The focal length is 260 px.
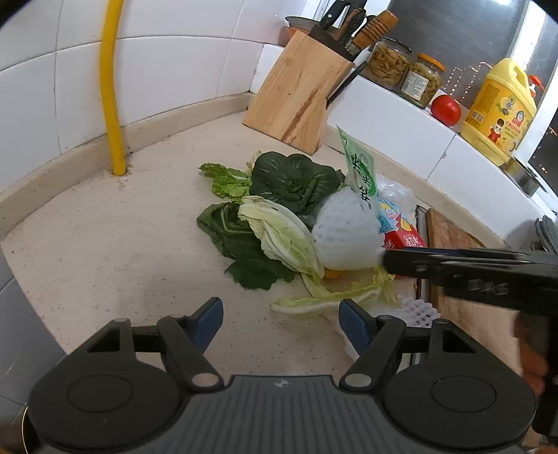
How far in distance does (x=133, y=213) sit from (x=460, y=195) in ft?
1.957

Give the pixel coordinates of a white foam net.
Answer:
(346,237)

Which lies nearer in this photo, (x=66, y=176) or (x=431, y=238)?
(x=66, y=176)

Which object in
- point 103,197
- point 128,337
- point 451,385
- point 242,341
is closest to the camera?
point 451,385

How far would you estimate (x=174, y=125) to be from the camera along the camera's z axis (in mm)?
370

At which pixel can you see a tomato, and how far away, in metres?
(446, 110), 0.402 metres

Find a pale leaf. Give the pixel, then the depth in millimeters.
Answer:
[324, 304], 228 millimeters

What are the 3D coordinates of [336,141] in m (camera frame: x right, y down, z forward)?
(0.119, -0.211, 0.517)

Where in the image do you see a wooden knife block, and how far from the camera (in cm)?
[299, 95], 40.2 cm

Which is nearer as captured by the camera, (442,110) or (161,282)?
(161,282)

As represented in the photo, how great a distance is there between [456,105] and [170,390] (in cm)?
60.6

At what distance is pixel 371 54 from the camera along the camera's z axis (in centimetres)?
42.3

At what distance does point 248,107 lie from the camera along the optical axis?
1.787 ft

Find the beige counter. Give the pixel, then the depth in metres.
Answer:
(105, 245), 0.209 metres

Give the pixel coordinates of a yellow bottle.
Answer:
(499, 112)

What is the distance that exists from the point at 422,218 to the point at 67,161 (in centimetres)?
55.2

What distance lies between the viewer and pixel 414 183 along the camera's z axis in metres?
0.491

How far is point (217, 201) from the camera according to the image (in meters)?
0.299

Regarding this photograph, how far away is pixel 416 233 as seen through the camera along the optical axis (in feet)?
1.029

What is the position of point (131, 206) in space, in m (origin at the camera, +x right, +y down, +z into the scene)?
(-0.164, -0.038, 0.252)

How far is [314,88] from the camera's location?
38.6cm

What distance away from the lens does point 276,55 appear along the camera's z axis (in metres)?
0.465

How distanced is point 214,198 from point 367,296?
20.2 centimetres
